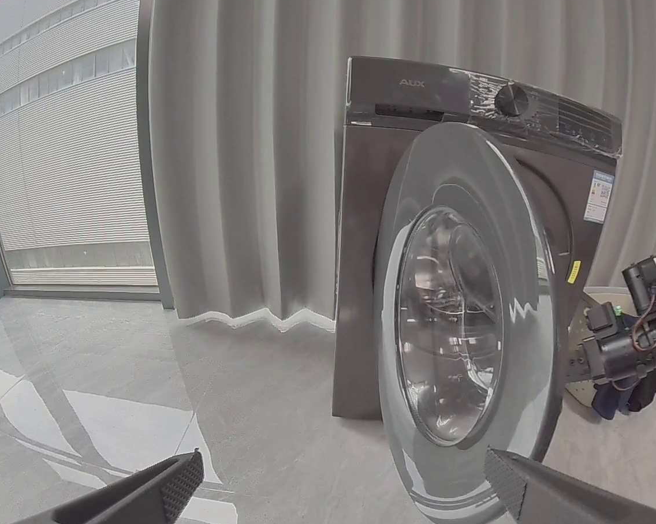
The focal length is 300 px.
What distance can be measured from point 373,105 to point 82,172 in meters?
1.50

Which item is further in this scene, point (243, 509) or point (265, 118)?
point (265, 118)

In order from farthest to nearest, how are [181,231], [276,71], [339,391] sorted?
1. [181,231]
2. [276,71]
3. [339,391]

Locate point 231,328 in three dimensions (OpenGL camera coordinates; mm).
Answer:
(-407, -270, -1210)

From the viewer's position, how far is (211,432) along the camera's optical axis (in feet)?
2.28

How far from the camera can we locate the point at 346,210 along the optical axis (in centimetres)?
56.9

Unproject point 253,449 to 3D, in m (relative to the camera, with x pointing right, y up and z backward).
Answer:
(-0.192, -0.467, -0.654)

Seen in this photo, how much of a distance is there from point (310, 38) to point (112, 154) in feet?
3.27

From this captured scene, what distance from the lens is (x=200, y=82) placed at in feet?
3.10

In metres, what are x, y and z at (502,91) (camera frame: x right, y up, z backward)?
(0.306, 0.316, -0.462)

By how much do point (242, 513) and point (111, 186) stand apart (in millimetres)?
1461

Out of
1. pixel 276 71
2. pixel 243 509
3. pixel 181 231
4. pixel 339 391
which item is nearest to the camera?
pixel 243 509

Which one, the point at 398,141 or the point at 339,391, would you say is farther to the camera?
the point at 339,391

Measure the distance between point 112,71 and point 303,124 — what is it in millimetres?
956

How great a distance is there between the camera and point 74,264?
4.765 ft

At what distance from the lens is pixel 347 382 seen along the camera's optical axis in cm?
70.1

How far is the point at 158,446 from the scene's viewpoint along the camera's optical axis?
63.2cm

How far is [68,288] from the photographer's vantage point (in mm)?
1421

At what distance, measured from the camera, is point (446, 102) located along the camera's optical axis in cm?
48.2

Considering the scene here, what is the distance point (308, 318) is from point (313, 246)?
0.32m

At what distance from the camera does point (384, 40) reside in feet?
2.90

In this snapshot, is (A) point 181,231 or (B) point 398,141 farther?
(A) point 181,231

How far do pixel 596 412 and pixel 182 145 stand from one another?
1.74 m
